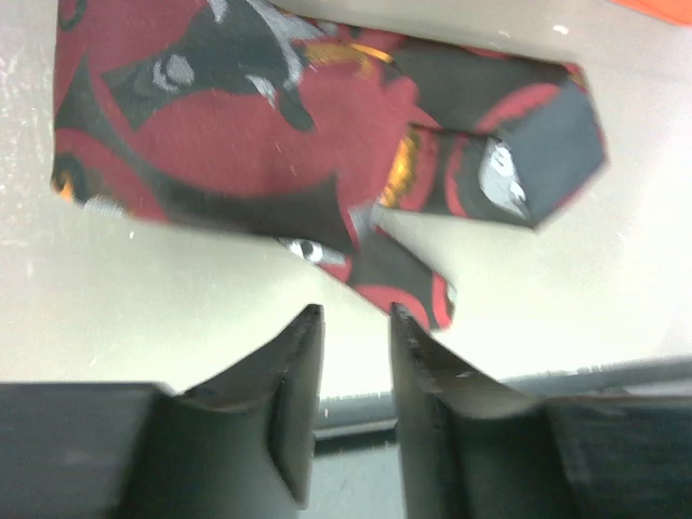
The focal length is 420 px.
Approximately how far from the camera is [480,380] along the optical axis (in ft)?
0.27

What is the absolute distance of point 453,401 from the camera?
0.217 feet

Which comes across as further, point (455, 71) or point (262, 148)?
point (455, 71)

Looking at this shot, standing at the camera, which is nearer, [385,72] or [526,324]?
[385,72]

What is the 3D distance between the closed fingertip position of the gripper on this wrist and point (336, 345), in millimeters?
74

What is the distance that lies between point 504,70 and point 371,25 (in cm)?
6.3

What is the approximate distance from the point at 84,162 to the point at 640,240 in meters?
0.29

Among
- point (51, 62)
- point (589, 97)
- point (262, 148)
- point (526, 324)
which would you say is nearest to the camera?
point (262, 148)

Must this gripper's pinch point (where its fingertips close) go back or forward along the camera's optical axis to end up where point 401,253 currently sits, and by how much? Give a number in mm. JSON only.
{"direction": "forward", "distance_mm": 53}

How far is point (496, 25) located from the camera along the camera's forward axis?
183mm

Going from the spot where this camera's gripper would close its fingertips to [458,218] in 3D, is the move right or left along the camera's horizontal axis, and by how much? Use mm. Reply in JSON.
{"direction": "right", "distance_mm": 53}

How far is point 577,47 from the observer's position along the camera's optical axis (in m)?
0.20

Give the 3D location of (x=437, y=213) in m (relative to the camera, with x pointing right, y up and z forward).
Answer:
(0.041, 0.022, 0.201)

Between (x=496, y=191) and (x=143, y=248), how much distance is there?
0.16 metres

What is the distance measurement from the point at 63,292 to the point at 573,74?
246 millimetres

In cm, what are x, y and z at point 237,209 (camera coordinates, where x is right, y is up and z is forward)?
(-3.0, 1.3, 11.0)

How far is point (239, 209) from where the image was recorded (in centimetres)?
11.1

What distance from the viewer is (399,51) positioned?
0.556ft

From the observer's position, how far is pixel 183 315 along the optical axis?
0.618 ft

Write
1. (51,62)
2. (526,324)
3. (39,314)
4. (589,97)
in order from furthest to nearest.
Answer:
(526,324) → (589,97) → (39,314) → (51,62)

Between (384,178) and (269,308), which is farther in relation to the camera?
(269,308)

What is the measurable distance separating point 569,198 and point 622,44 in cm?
7.7

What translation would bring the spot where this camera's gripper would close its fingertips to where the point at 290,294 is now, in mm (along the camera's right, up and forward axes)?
(-30, 3, 51)

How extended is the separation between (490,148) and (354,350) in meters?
0.12

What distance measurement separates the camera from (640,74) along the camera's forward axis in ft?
0.70

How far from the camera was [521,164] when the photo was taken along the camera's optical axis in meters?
0.20

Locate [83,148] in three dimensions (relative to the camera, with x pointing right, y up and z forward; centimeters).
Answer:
(-6.8, 2.8, 10.6)
